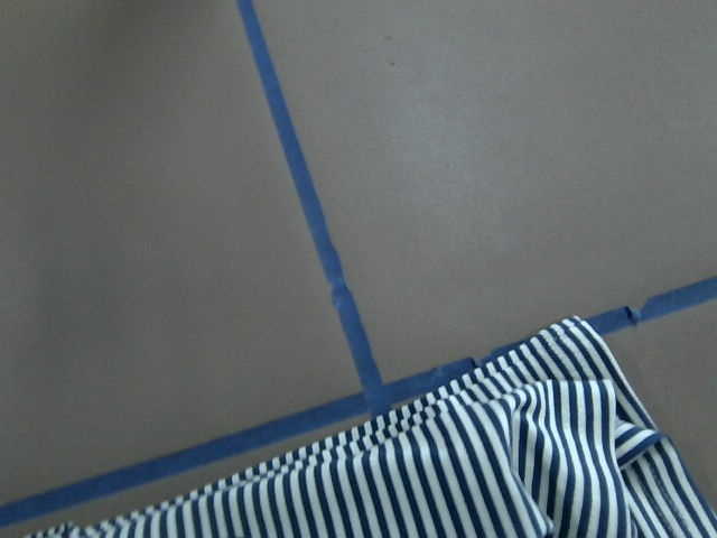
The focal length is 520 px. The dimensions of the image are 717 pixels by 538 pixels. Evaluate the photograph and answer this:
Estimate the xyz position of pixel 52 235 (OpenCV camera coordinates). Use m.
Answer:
(-0.169, -0.017, 0.283)

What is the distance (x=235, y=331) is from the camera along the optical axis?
25.5cm

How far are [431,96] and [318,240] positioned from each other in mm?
110

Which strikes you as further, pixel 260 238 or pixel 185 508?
pixel 260 238

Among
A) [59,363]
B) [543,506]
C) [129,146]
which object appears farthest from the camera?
[129,146]

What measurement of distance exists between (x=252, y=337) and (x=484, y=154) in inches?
6.18

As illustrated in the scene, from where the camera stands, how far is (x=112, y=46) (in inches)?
13.16

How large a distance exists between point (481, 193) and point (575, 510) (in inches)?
6.04

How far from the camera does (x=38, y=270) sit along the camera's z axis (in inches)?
10.85

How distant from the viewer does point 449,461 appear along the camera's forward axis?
0.213 m

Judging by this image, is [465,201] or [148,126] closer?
[465,201]

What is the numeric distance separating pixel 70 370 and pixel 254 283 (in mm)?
99

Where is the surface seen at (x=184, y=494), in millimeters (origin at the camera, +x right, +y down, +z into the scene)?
(-77, 100, 228)

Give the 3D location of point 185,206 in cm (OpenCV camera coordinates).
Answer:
(-9.6, -3.3, 28.4)

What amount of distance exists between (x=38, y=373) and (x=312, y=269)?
0.470 feet

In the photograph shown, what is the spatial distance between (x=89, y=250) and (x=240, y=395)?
0.118m

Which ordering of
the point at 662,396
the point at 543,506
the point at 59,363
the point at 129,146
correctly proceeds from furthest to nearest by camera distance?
the point at 129,146 > the point at 59,363 > the point at 662,396 > the point at 543,506

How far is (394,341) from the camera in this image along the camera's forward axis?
0.811ft

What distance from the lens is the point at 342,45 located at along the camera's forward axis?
32.0 centimetres

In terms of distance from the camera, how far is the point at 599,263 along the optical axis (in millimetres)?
254

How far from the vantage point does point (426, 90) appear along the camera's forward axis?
0.302m

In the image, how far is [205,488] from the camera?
0.226 m

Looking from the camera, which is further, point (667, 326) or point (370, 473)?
point (667, 326)
